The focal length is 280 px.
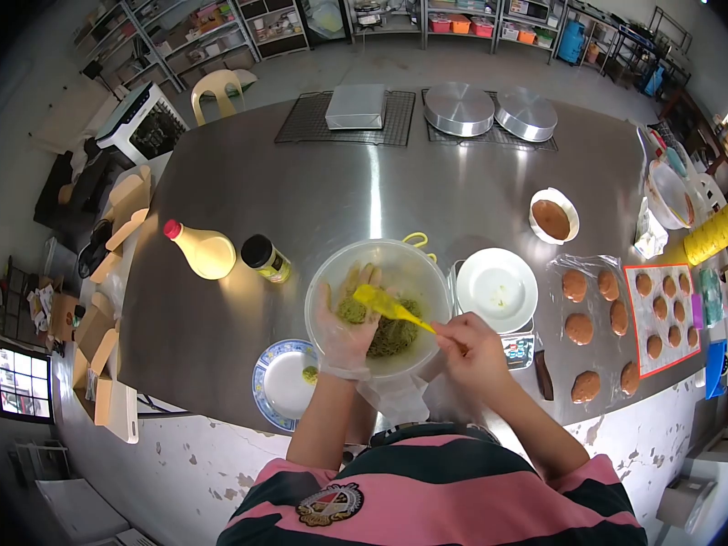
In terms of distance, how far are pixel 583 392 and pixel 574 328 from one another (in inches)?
5.82

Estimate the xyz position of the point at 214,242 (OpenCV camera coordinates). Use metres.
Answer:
(-0.330, -0.068, 0.553)

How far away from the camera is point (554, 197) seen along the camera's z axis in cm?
53.1

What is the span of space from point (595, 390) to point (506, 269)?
0.366 meters

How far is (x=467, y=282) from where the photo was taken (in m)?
0.492

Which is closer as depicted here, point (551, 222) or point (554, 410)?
point (554, 410)

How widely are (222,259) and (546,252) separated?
764 millimetres

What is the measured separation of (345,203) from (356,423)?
162.9 cm

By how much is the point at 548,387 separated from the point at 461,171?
2.186 ft

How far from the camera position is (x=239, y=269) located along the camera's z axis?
67.5 cm

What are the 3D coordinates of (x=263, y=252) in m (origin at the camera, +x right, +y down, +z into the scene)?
(-0.194, -0.040, 0.516)

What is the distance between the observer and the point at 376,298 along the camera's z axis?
1.112 feet

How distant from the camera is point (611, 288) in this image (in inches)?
18.92

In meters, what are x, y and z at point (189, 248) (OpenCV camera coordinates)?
(-0.368, -0.051, 0.505)

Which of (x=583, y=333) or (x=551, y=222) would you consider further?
(x=551, y=222)

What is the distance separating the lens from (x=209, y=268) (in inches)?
22.70

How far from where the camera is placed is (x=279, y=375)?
1.706 ft

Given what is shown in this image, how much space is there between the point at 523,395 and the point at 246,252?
1.698 feet

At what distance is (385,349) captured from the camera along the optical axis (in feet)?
1.672

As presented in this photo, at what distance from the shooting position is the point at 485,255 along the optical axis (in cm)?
49.7
